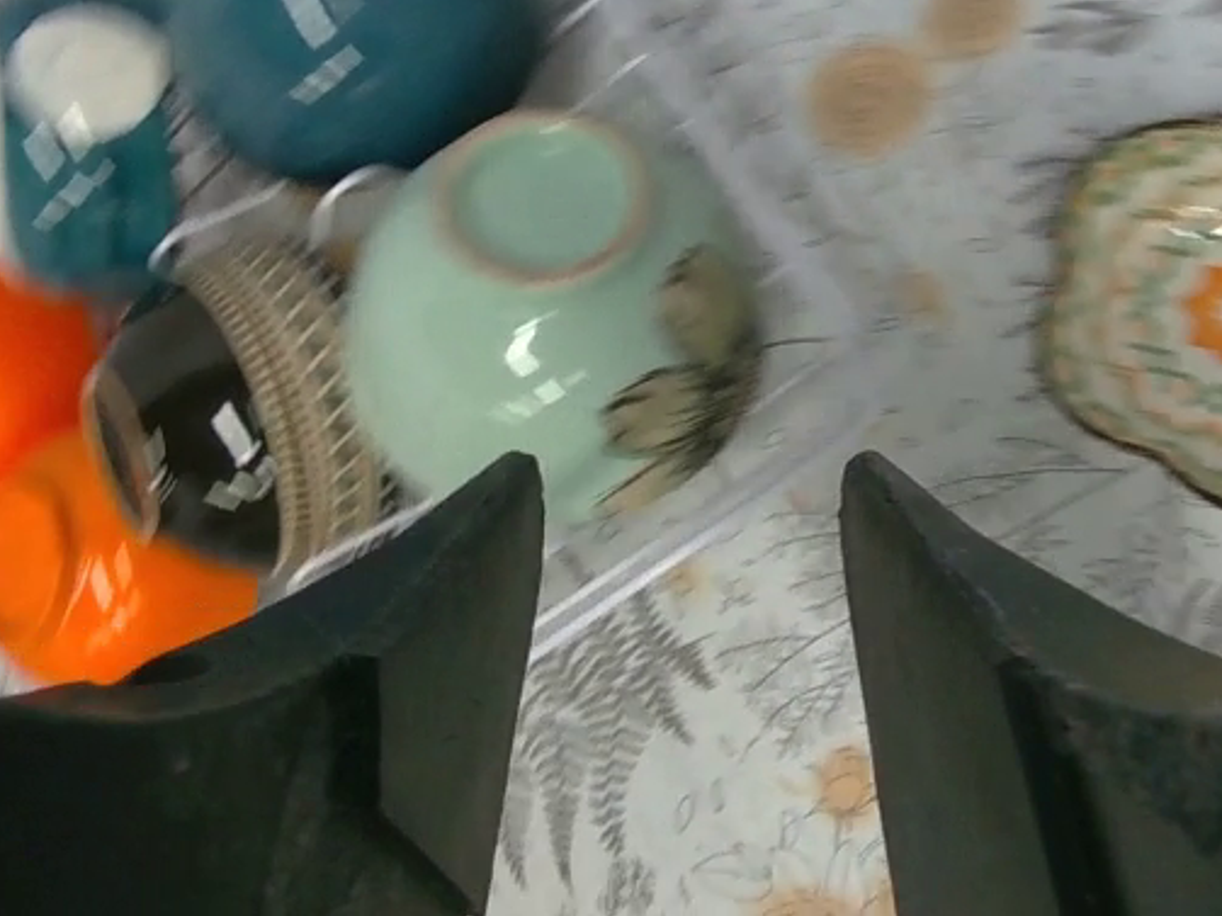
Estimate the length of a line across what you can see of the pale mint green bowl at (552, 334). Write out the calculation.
Actual span ≈ 10.8 cm
Edges: (353, 274), (759, 360)
Span in pixels = √((759 − 353)² + (360 − 274)²) = 415 px
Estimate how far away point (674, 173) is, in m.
0.264
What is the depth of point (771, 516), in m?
0.331
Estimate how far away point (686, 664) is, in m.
0.337
